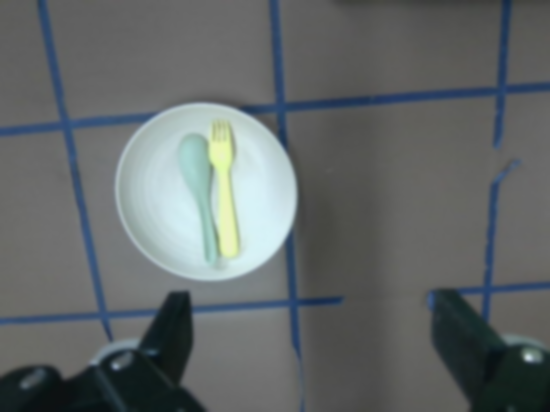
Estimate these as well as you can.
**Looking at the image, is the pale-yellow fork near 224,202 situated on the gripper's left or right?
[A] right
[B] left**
B

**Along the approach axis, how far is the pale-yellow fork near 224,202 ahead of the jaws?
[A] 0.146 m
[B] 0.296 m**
B

